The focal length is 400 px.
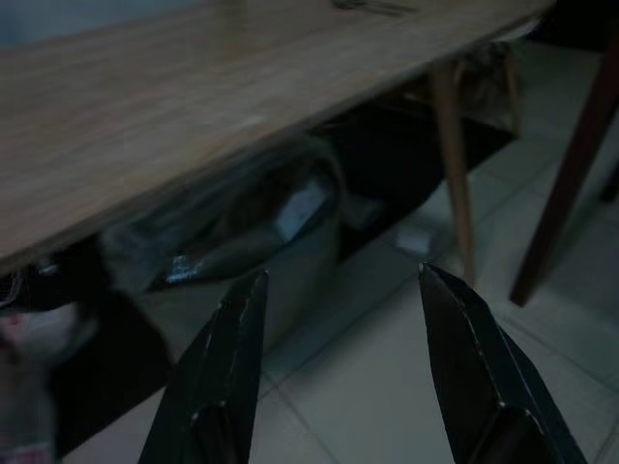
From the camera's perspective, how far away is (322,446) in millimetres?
795

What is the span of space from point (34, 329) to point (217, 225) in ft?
1.768

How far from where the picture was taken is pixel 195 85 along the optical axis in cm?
49.6

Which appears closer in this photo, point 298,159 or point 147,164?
point 147,164

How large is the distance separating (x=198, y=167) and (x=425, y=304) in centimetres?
29.6

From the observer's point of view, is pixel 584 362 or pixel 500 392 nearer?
pixel 500 392

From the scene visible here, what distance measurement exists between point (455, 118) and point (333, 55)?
0.368 metres

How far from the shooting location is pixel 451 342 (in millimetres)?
86

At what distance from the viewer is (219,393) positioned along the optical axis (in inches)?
2.67

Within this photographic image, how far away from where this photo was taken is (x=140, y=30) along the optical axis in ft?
2.598

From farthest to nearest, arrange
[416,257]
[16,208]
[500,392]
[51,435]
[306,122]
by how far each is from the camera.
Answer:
[416,257] → [51,435] → [306,122] → [16,208] → [500,392]

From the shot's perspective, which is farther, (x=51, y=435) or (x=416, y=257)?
(x=416, y=257)

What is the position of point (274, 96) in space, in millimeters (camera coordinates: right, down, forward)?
(-42, -152, 448)

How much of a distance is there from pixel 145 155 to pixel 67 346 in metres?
0.804

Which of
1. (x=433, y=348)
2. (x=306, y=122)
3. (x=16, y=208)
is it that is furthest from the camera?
(x=306, y=122)

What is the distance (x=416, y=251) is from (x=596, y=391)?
0.525 metres

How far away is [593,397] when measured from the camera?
836 mm

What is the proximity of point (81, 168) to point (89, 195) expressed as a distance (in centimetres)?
5.2

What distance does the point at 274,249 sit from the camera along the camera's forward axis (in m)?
0.742

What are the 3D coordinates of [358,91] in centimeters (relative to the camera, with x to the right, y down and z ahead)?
(5.3, -15.3, 43.4)

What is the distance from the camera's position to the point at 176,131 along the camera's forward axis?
1.350ft

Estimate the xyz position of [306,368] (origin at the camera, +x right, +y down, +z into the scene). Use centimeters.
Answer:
(-1.1, 32.7, 91.8)

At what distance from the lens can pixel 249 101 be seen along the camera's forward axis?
0.445 metres
